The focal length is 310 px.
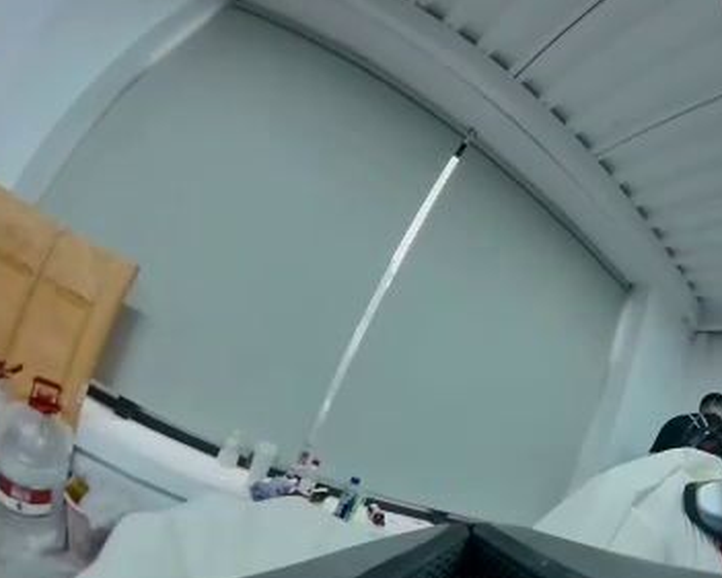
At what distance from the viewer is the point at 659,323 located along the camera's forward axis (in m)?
1.890

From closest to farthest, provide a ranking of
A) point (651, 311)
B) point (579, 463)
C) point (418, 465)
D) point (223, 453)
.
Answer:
point (223, 453) → point (418, 465) → point (579, 463) → point (651, 311)

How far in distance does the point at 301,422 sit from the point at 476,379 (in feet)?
3.252

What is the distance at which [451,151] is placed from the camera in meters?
1.982

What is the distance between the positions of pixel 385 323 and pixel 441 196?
0.859 metres

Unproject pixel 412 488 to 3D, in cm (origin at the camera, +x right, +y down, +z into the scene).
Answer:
(22.2, 106.4, 144.5)

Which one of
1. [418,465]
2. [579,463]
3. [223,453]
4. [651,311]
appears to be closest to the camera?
[223,453]

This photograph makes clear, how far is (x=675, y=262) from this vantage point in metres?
1.936

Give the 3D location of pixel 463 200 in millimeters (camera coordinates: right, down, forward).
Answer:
(609, -575, 1915)

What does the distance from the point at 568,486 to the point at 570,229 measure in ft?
6.619

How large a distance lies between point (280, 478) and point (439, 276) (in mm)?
1339

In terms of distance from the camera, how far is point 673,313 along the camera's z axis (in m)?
1.982

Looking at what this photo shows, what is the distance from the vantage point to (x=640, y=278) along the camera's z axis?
2.033 meters

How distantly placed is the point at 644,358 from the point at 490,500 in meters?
1.735

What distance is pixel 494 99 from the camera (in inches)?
71.18

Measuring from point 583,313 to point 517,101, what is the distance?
1.572m

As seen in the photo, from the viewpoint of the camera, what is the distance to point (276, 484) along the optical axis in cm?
123.2

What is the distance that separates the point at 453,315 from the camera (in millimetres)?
1726

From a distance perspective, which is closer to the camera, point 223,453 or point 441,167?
point 223,453

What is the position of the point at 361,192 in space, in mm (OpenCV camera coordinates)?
(-12, -527, 1784)

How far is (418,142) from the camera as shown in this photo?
76.38 inches

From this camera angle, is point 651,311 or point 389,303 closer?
point 389,303

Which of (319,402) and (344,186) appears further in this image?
(344,186)
